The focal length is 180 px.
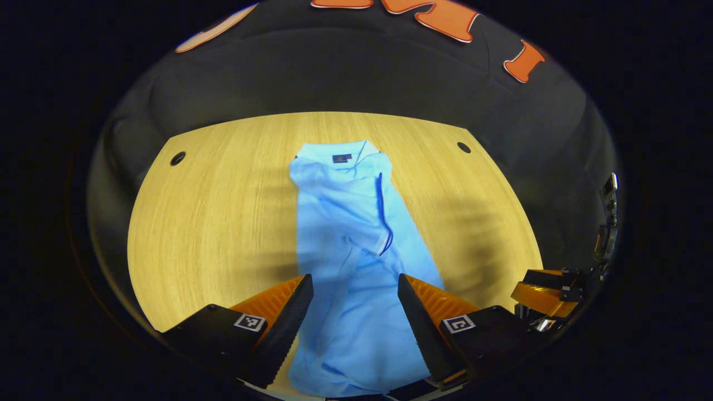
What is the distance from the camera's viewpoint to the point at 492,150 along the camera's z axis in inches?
24.91

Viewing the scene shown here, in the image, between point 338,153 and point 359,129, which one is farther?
point 359,129

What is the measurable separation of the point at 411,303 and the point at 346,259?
0.144 meters

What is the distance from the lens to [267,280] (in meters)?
0.213

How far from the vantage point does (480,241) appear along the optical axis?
301 millimetres

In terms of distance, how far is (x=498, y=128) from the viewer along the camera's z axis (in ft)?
1.661

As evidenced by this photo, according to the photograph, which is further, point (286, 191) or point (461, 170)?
point (461, 170)

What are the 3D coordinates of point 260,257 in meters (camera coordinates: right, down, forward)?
(-0.145, 0.091, 0.231)

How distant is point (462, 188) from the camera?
1.237 ft

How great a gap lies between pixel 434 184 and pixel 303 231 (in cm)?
29.2

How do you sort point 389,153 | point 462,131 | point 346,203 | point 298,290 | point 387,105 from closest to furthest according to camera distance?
point 298,290 → point 346,203 → point 389,153 → point 387,105 → point 462,131

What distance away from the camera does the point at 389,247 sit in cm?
25.4

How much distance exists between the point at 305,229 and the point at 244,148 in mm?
286

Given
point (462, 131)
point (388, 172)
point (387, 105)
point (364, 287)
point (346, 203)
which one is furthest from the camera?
point (462, 131)

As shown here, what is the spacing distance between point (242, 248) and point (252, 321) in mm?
212

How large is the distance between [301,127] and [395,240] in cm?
38.7

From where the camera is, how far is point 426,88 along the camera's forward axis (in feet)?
1.301

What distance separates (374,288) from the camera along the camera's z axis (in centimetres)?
22.6

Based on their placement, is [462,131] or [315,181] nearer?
[315,181]

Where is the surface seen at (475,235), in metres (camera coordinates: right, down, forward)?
(0.250, 0.075, 0.307)

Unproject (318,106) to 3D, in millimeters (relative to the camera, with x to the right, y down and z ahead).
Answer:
(-111, -326, 441)

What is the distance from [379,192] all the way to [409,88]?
389 millimetres

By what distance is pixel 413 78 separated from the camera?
0.362 m
